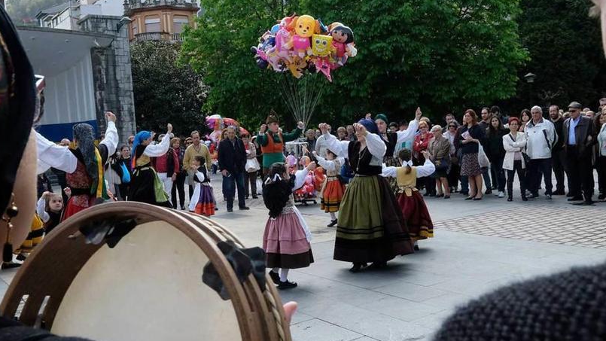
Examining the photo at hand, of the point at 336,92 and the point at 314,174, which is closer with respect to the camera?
the point at 314,174

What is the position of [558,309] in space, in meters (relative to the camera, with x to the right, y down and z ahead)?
(0.25, 0.13, 0.59)

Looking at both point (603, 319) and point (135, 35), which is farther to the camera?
point (135, 35)

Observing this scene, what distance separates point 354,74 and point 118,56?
8443mm

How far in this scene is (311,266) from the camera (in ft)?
23.4

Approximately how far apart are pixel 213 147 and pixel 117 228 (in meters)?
18.4

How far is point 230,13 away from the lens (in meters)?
25.6

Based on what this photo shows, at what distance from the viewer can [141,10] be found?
197 ft

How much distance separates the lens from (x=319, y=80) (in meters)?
21.5

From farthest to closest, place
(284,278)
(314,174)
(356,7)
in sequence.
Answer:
(356,7) > (314,174) > (284,278)

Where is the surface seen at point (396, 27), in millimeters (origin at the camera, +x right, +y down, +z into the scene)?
(3405, -5217, 22220)

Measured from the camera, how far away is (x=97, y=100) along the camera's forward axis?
20.0 meters

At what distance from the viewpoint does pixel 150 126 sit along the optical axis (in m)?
35.2

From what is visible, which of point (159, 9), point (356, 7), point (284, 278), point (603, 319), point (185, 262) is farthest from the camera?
point (159, 9)

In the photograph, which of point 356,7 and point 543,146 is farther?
point 356,7

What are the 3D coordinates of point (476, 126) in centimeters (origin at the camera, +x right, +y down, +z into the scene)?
(352, -90, 1235)

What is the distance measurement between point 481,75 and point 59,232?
913 inches

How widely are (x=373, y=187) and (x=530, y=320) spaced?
642 centimetres

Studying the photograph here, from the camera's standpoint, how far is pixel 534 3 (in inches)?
1261

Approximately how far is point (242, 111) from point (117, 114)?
253 inches

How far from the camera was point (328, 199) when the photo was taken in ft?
34.0

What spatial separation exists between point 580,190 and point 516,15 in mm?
16828

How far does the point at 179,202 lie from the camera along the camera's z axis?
48.0 ft
